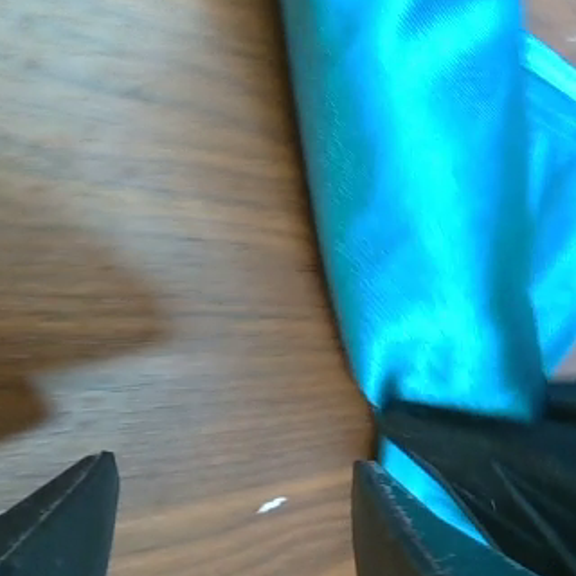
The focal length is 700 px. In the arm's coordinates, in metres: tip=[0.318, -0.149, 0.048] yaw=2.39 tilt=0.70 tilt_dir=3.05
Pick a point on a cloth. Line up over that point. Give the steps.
Cloth: at (481, 179)
Where the gripper would land: (155, 402)
Gap right in the picture: about 0.075 m
Gap up in the picture: about 0.053 m
Picture right, in the arm's axes = (cos(yaw), sin(yaw)) = (cos(2.39), sin(2.39)) = (-0.731, 0.683)
Picture up, in the arm's axes = (-sin(yaw), cos(yaw)) = (-0.683, -0.731)
Move = gap right * picture right + gap up * picture up = 0.075 * (-0.731, 0.683) + 0.053 * (-0.683, -0.731) = (-0.091, 0.012) m
New position = tip + move = (0.318, -0.149) + (-0.091, 0.012) = (0.227, -0.137) m
Distance to move = sqrt((-0.091)^2 + 0.012^2) = 0.092 m
Already lined up (within 0.02 m)? 0.092 >= 0.02, so no
